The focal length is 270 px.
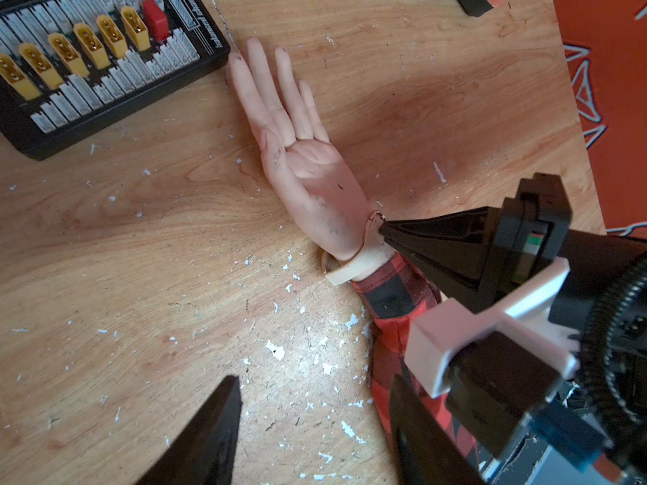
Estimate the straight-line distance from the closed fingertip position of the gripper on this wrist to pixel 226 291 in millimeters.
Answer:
133

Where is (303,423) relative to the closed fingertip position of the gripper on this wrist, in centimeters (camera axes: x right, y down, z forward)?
(-1.3, 9.7, 14.1)

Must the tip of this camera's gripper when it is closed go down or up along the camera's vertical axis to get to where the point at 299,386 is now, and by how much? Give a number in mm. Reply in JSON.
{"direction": "down", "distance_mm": 67}

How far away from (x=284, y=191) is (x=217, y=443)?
0.497 feet

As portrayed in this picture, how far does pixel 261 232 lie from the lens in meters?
0.222

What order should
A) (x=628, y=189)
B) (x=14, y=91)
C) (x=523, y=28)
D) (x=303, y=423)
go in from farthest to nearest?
(x=628, y=189) > (x=523, y=28) > (x=303, y=423) > (x=14, y=91)

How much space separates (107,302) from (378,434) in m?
0.259

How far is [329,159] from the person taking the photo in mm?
228

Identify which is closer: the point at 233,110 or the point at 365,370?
the point at 233,110

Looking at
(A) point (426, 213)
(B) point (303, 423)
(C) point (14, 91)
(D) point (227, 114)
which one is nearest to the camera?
(C) point (14, 91)

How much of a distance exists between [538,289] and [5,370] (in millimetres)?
292

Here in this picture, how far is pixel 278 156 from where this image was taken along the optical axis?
195 mm

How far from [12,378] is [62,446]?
1.93 inches

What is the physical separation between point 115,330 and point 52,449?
0.227 ft

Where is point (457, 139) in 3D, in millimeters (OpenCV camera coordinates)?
(164, -119, 337)

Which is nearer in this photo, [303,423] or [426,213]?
[303,423]

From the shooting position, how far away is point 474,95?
35.4cm

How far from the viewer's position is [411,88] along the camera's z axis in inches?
11.91

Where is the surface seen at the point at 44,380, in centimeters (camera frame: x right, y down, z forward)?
(-16.8, 7.7, 15.8)

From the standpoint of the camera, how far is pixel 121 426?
176 millimetres

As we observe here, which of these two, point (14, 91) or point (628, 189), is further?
point (628, 189)

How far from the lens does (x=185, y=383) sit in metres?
0.194

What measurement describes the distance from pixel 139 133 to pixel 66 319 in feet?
0.397

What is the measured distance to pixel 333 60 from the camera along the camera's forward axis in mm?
255

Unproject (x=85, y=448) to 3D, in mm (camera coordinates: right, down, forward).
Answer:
(-149, 121, 168)

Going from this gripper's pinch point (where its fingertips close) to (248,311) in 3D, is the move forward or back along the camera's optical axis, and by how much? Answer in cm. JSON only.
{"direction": "forward", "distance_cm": 11.9}

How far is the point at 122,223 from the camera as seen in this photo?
0.580 ft
